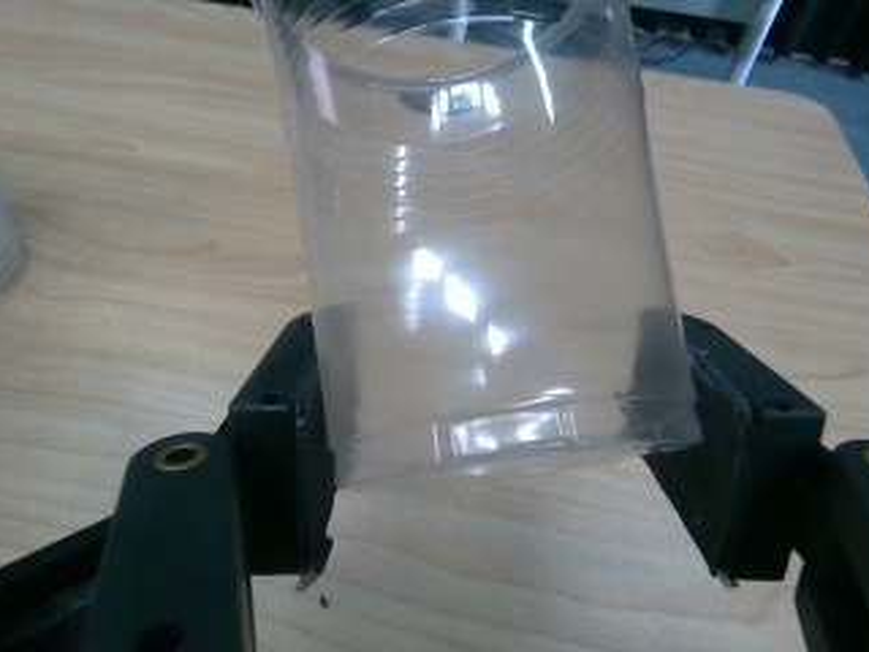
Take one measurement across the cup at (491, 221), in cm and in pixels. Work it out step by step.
True size ≈ 5.1 cm
Endpoints: (308, 250), (654, 196)
Apparent size = sqrt((654 - 308)^2 + (250 - 196)^2) = 350 px
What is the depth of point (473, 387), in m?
0.07
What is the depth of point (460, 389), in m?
0.07
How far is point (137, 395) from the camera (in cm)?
20.3
